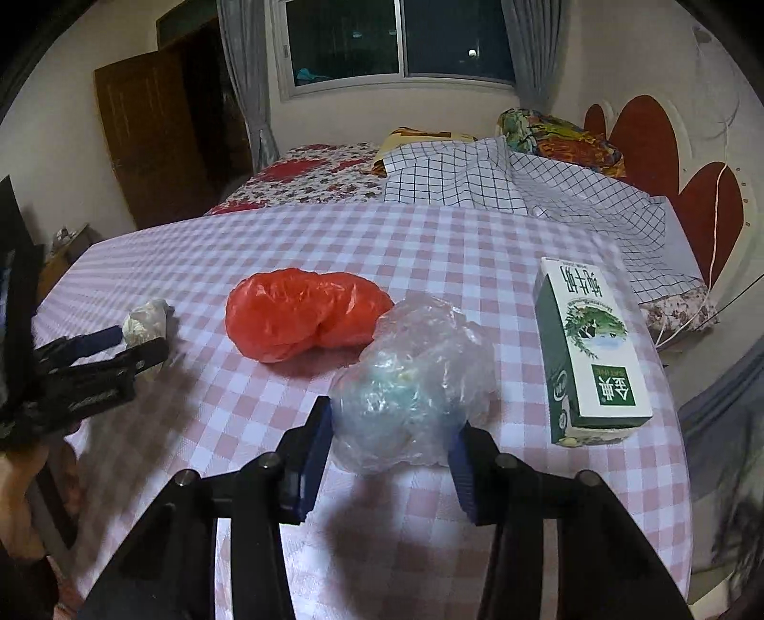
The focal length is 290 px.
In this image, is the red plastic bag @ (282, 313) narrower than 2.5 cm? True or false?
False.

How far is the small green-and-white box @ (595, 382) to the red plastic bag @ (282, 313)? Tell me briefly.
I'd say 16.5 cm.

